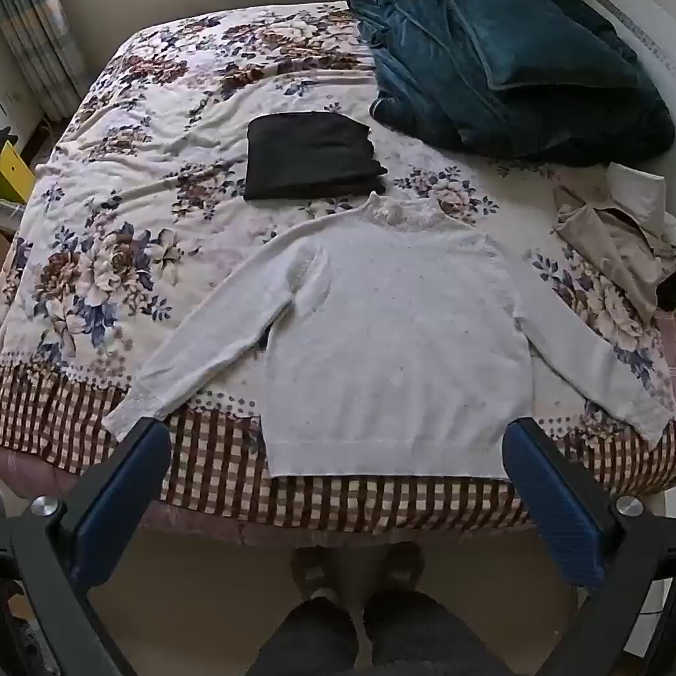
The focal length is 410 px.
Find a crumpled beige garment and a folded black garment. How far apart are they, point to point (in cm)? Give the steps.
Crumpled beige garment: at (617, 233), depth ~ 72.9 cm
Folded black garment: at (308, 154), depth ~ 85.6 cm
Offset in the image plane ~ 71.0 cm
Depth offset = 85.6 - 72.9 = 12.7 cm
Distance = sqrt(offset in the image plane**2 + depth offset**2) = sqrt(71.0**2 + 12.7**2) = 72.1 cm
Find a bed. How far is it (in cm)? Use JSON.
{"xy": [212, 486], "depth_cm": 56.1}
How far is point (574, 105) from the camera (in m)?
0.732
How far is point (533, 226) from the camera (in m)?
0.792
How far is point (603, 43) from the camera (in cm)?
66.2
